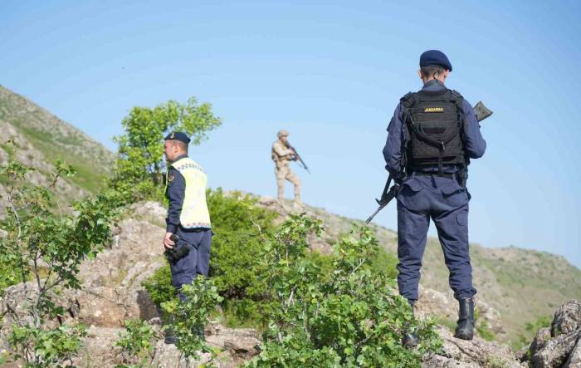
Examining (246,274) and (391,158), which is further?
(246,274)

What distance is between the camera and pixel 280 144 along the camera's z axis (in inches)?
809

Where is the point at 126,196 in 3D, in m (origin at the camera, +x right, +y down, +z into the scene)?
(-5.03, 0.38, 18.55)

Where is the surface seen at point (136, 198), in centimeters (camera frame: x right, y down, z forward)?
(-537, 49, 2105)

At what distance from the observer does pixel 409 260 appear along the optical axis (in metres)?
6.37

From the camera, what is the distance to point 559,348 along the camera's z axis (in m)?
6.22

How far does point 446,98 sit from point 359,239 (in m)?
2.07

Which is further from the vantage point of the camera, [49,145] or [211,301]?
[49,145]

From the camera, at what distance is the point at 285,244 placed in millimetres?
5691

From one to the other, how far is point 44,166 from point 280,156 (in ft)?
89.5

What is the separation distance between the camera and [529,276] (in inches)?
1697

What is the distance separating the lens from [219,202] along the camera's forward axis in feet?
49.7

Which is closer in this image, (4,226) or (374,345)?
(374,345)

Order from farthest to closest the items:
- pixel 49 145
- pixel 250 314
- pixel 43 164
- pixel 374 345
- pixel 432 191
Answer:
1. pixel 49 145
2. pixel 43 164
3. pixel 250 314
4. pixel 432 191
5. pixel 374 345

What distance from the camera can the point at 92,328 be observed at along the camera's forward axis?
9.03m

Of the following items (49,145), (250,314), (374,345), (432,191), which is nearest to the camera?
(374,345)

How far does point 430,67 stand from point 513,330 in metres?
18.4

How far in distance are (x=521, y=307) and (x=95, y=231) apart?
3323 centimetres

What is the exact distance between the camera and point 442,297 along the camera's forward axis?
1395 centimetres

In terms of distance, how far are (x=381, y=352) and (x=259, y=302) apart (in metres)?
6.19

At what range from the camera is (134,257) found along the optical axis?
12.4m

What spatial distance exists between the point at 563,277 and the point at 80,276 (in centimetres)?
4099

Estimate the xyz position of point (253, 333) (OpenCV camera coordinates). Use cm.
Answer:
(-51, 205, 830)
